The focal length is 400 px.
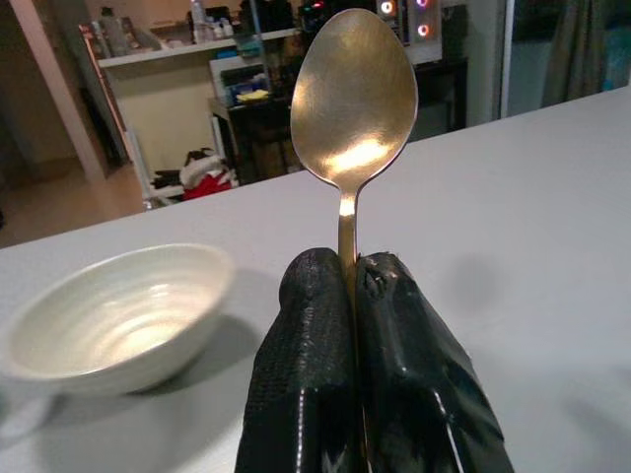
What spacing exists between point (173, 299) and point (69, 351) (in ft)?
0.278

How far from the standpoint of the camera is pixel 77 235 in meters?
0.616

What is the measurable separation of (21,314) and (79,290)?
0.144ft

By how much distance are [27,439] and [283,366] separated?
0.306 m

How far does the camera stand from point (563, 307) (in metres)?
0.301

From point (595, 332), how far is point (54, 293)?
0.399m

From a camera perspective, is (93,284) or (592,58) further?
(592,58)

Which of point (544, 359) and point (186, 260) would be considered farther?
point (186, 260)

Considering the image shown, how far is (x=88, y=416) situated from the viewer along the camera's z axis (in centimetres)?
28.1

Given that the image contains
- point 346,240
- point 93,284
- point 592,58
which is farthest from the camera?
point 592,58

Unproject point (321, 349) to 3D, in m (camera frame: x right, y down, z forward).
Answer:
(0.001, 0.017, 0.063)

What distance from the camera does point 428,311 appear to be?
71 millimetres

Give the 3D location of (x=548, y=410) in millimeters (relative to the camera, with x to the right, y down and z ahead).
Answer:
(132, 98, 230)

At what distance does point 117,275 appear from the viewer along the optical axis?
1.136ft

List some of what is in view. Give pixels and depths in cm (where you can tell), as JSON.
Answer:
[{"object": "pale table", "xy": [533, 217]}, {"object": "golden spoon", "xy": [353, 93], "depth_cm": 12.6}, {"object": "white bowl", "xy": [112, 315], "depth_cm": 33.5}]

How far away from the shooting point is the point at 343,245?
114 mm

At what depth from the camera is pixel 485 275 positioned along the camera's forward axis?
35.1cm

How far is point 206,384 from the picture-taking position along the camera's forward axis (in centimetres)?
28.9
